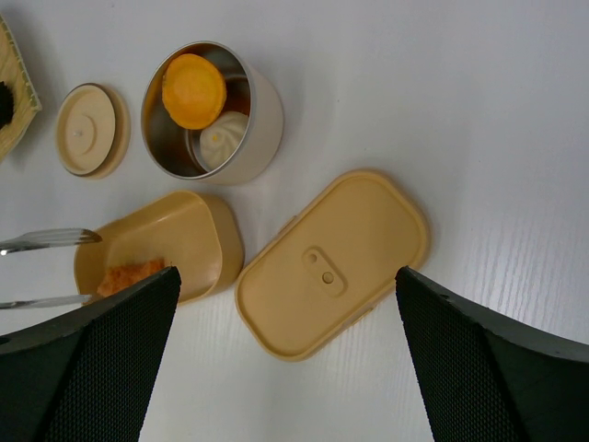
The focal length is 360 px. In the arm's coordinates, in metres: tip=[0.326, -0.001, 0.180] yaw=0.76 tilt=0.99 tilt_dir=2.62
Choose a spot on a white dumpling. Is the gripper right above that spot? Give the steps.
White dumpling: at (222, 137)
Spot straight below the gripper: (362, 259)
Gap right in the picture ~ -0.115 m
Gap up in the picture ~ 0.102 m
Picture right, in the arm's axes = (cos(yaw), sin(yaw)) = (cos(0.76), sin(0.76)) = (0.725, 0.689)
Picture up, in the arm's axes = (-sin(yaw), cos(yaw)) = (-0.689, 0.725)
Move = gap right * picture right + gap up * picture up = -0.115 * (0.725, 0.689) + 0.102 * (-0.689, 0.725) = (-0.154, -0.005) m
Goal = tip + move = (0.326, -0.001) + (-0.154, -0.005) = (0.172, -0.006) m
Length of the move = sqrt((-0.154)**2 + (-0.005)**2) = 0.154 m
Lined up (within 0.02 m)? 0.154 >= 0.02, so no
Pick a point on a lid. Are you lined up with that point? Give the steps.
Lid: at (332, 262)
Spot straight below the gripper: (362, 259)
Gap right in the picture ~ -0.027 m
Gap up in the picture ~ -0.004 m
Picture right, in the arm's axes = (cos(yaw), sin(yaw)) = (cos(0.76), sin(0.76)) = (0.725, 0.689)
Picture up, in the arm's axes = (-sin(yaw), cos(yaw)) = (-0.689, 0.725)
Move = gap right * picture right + gap up * picture up = -0.027 * (0.725, 0.689) + (-0.004) * (-0.689, 0.725) = (-0.017, -0.022) m
Goal = tip + move = (0.326, -0.001) + (-0.017, -0.022) = (0.309, -0.023) m
Length of the move = sqrt((-0.017)**2 + (-0.022)**2) = 0.028 m
Lined up (within 0.02 m)? 0.028 >= 0.02, so no
